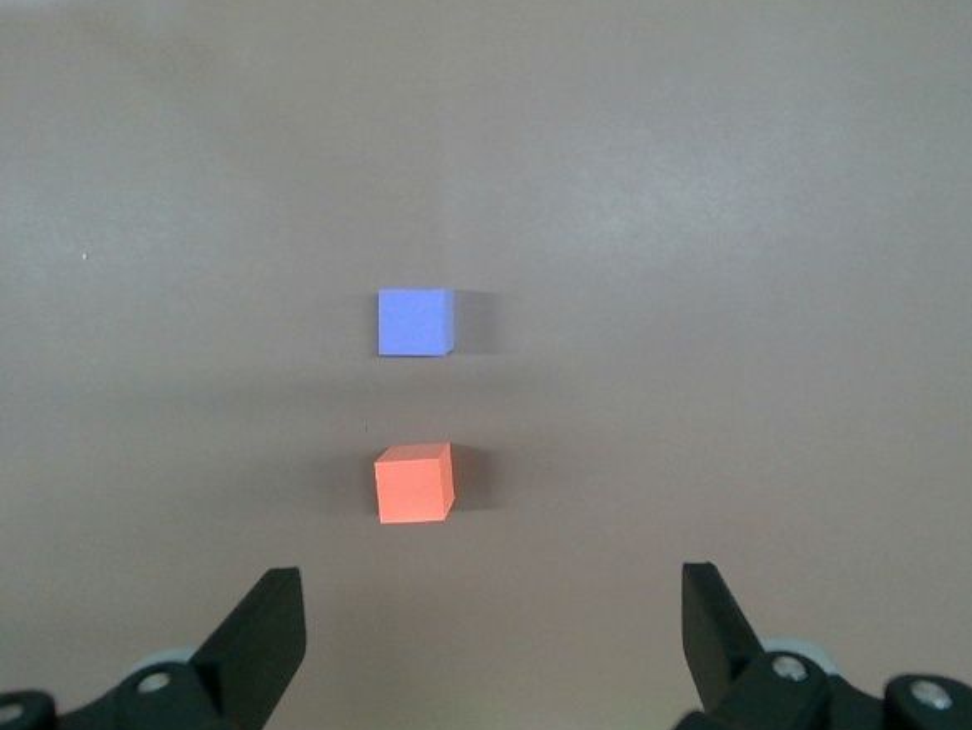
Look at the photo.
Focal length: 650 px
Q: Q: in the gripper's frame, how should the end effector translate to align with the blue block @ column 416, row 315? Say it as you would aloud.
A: Left nine centimetres / up three centimetres.
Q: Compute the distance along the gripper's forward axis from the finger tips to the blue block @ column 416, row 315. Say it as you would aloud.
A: Forty-three centimetres.
